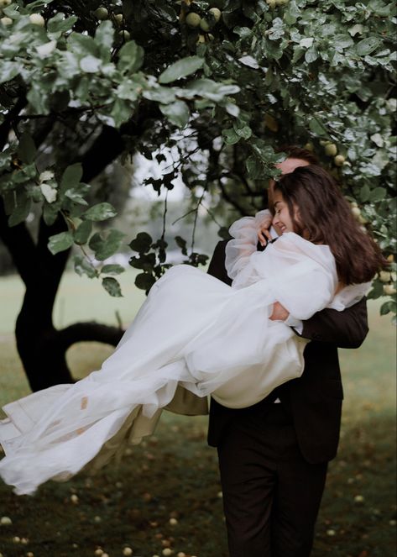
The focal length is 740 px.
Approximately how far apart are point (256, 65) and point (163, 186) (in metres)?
1.18

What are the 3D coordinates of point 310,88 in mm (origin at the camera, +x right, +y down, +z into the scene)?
(500, -844, 3270)

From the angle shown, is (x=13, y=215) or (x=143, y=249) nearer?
(x=13, y=215)

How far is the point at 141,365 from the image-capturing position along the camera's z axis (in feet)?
8.39

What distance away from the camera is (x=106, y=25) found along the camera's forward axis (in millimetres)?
1980

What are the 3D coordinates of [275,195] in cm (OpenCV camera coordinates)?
(30, -32, 286)

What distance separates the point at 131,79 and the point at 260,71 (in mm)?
1355

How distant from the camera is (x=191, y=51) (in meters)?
3.11

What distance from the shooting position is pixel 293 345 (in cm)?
264

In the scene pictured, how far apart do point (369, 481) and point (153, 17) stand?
4.72 m

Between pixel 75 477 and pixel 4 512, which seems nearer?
pixel 4 512

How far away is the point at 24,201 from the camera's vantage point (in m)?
2.28

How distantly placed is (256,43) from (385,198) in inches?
52.0

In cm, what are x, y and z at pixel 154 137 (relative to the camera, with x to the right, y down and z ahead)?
(-24, -76, 394)

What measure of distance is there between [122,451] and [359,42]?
193cm

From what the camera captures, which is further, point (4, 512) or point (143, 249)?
point (4, 512)

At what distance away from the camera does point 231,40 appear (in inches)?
120

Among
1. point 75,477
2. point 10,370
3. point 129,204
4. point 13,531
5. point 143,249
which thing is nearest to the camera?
point 143,249

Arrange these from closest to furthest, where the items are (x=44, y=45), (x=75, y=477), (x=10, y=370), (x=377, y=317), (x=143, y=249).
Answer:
(x=44, y=45)
(x=143, y=249)
(x=75, y=477)
(x=10, y=370)
(x=377, y=317)

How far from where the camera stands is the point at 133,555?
4.49 metres

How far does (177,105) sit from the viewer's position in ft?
6.57

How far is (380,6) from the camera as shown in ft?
10.0

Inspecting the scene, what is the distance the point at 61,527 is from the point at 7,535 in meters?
0.42
